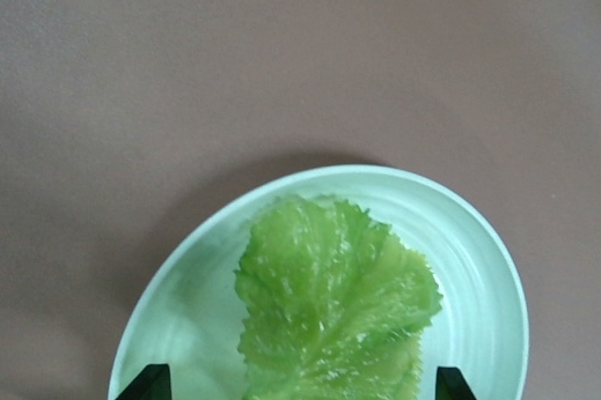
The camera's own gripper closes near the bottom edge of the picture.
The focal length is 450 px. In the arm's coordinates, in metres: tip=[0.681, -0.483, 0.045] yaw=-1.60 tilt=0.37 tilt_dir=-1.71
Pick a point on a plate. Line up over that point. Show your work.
Plate: pixel (184, 324)
Spot straight below the gripper: (295, 379)
Offset right in the image ≈ -0.039 m
Offset up in the image ≈ 0.020 m
Image right, in the arm's axes = (cos(yaw), sin(yaw)) = (cos(-1.60), sin(-1.60)) = (-0.029, -1.000)
Image up, in the arm's axes = (-sin(yaw), cos(yaw)) = (1.000, -0.029)
Move = offset right × image right + offset up × image up = -0.039 × (-0.029, -1.000) + 0.020 × (1.000, -0.029) = (0.021, 0.038) m
Goal = tip + move = (0.681, -0.483) + (0.021, 0.038) = (0.702, -0.445) m
Length of the move = √(0.021² + 0.038²) = 0.043 m
Already lined up (within 0.02 m)? 0.043 ≥ 0.02, so no
